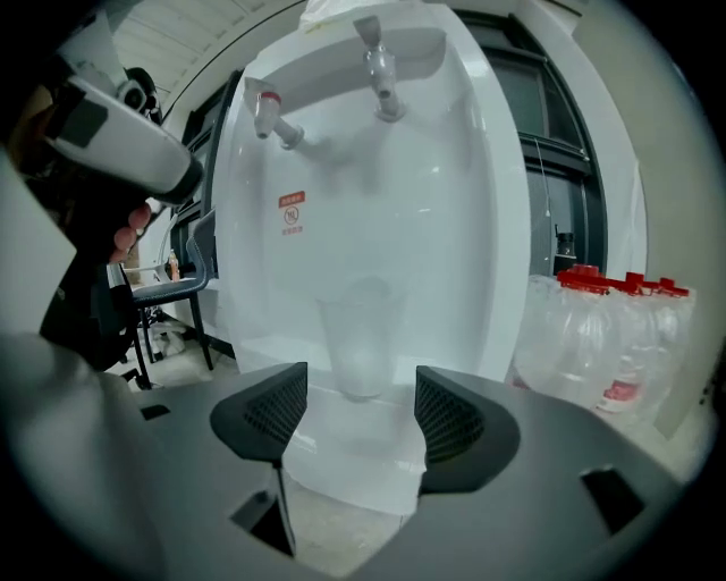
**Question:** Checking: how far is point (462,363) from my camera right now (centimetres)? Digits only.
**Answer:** 13.0

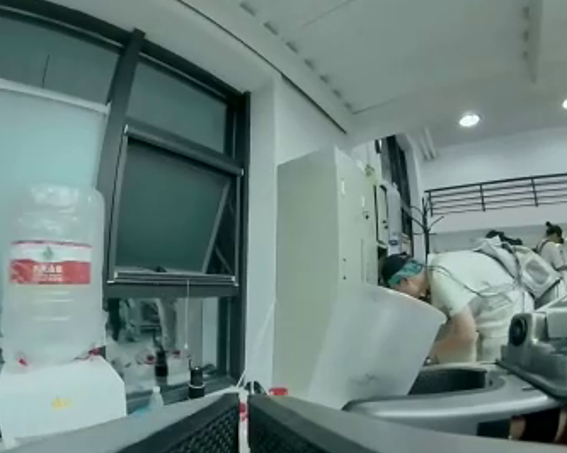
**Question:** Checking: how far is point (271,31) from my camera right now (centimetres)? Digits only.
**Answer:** 174.8

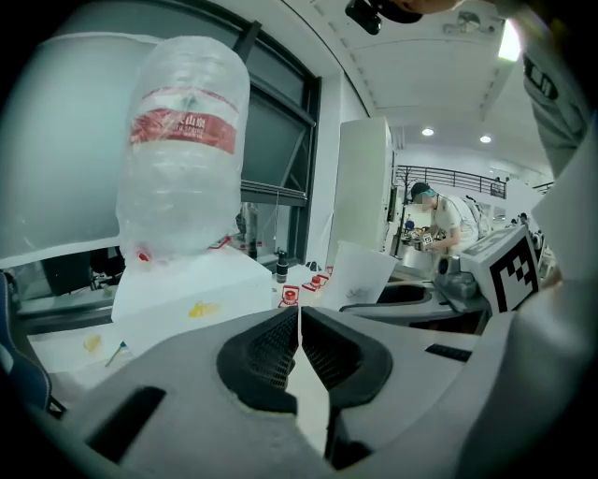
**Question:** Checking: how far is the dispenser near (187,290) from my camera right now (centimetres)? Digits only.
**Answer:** 17.5

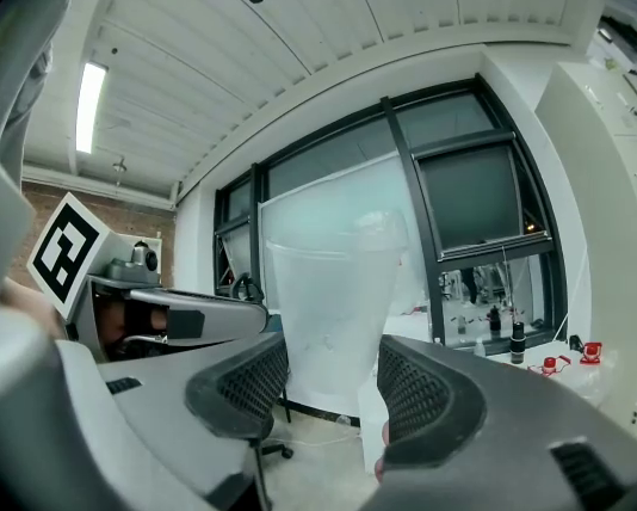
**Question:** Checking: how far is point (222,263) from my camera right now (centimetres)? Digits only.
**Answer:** 253.5

